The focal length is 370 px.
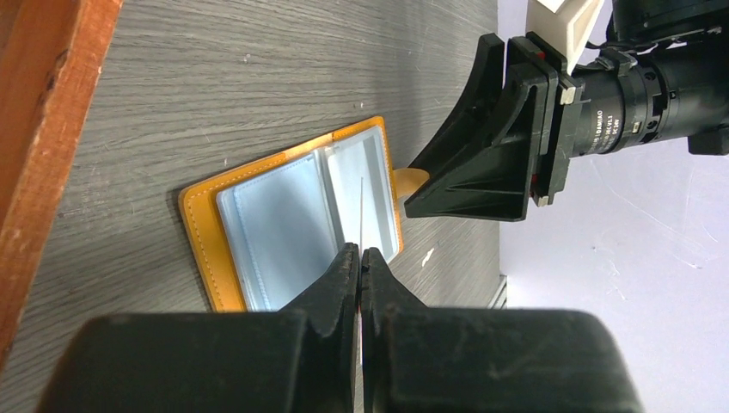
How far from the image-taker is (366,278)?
106mm

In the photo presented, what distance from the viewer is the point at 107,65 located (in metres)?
0.118

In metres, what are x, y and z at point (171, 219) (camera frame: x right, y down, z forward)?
(-0.072, 0.004, 0.139)

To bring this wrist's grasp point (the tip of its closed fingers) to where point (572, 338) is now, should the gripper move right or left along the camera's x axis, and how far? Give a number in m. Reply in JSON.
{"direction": "right", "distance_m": 0.021}

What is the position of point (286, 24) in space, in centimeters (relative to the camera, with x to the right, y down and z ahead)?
(-3.8, -9.1, 18.3)

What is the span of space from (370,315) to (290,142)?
5.15 inches

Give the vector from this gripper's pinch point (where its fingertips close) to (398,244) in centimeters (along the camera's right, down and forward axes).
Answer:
(2.8, 0.9, 12.8)

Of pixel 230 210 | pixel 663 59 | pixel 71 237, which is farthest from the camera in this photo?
pixel 663 59

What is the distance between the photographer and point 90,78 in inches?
2.89

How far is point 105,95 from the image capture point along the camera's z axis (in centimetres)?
11.8

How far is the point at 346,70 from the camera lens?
0.226 m

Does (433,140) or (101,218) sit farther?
(433,140)

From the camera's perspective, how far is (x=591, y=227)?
54.6 centimetres

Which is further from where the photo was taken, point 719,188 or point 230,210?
point 719,188

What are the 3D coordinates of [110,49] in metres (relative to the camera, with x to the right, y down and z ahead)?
(-0.082, -0.051, 0.119)

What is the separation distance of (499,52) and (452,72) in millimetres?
151

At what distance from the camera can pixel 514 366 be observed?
0.031 metres

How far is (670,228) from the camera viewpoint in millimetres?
497

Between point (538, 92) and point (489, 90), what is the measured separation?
0.059 m

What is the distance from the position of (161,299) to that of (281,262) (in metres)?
0.059

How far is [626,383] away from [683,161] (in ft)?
1.930

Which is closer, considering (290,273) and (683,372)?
(290,273)

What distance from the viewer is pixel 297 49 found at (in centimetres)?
19.0

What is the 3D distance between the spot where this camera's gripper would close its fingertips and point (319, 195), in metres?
0.063

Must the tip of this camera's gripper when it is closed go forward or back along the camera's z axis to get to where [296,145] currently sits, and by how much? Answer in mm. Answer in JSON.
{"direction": "forward", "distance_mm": 43}

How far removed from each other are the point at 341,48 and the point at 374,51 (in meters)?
0.038

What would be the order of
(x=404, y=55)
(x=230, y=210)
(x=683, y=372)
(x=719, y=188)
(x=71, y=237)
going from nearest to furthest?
(x=71, y=237), (x=230, y=210), (x=404, y=55), (x=719, y=188), (x=683, y=372)
